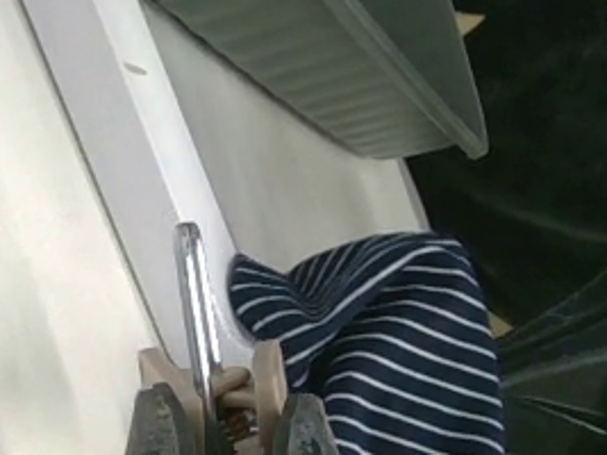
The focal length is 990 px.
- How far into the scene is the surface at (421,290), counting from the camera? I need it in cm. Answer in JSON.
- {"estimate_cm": 28}
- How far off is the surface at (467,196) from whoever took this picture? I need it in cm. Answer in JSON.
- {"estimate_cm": 62}
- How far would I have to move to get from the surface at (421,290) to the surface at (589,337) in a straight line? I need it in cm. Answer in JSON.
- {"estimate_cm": 6}
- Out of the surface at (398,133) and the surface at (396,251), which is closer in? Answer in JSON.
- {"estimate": "surface at (396,251)"}
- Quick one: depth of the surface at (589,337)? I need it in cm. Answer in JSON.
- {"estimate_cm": 29}
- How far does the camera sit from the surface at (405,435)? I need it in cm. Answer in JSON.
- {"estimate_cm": 26}
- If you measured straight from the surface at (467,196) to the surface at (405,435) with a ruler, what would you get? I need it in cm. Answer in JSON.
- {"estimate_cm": 38}
